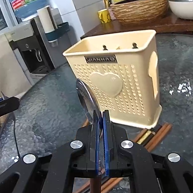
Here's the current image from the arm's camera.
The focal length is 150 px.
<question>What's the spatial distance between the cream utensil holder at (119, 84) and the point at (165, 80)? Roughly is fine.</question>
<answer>19 cm.</answer>
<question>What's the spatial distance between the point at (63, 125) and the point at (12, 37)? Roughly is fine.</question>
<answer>101 cm.</answer>
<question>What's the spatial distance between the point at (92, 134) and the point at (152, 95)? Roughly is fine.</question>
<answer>16 cm.</answer>
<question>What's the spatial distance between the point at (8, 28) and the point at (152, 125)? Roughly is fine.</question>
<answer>129 cm.</answer>
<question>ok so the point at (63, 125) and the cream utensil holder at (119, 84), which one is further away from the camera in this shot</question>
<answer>The point at (63, 125).</answer>
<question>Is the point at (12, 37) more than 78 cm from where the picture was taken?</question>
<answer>Yes.</answer>
